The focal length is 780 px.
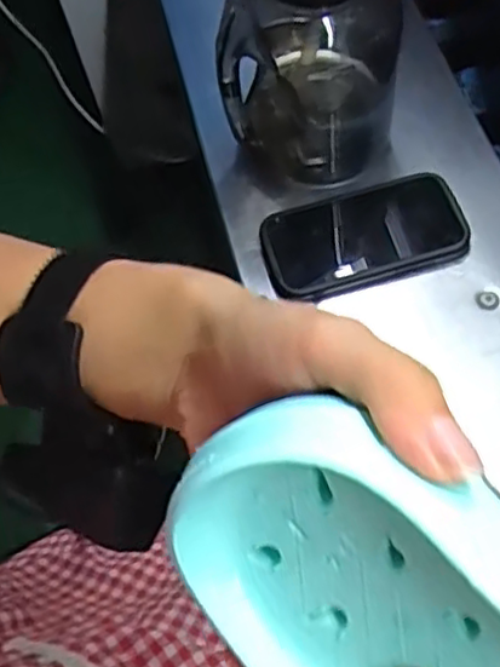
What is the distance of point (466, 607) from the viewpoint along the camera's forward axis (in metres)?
0.184

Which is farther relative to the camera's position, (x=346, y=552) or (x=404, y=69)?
(x=404, y=69)

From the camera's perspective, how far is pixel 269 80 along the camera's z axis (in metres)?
0.647

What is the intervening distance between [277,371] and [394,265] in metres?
0.399

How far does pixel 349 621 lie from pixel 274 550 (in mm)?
26

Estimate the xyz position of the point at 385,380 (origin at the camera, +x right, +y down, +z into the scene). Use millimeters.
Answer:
(33, 11, 186)

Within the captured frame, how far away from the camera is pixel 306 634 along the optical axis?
207mm

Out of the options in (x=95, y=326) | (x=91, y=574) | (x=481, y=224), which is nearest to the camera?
(x=95, y=326)

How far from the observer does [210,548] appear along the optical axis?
0.203m

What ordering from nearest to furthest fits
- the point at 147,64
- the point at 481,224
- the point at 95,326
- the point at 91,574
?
the point at 95,326 → the point at 91,574 → the point at 481,224 → the point at 147,64

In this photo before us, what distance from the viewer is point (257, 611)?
211mm

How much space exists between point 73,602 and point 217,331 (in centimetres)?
33.2

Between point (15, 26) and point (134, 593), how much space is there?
3.915 feet

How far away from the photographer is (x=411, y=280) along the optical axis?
588mm

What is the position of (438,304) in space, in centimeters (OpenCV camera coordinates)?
(14.2, -2.2, 57.8)

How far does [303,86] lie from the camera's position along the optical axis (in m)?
0.603

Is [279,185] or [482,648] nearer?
[482,648]

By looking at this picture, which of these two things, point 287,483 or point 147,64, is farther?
point 147,64

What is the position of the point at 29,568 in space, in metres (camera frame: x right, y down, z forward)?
(-0.143, 0.152, 0.530)

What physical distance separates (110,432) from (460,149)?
459 millimetres

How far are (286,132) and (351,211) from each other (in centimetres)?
8.1

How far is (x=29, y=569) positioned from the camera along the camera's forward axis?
530mm

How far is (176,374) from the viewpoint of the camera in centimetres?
25.1
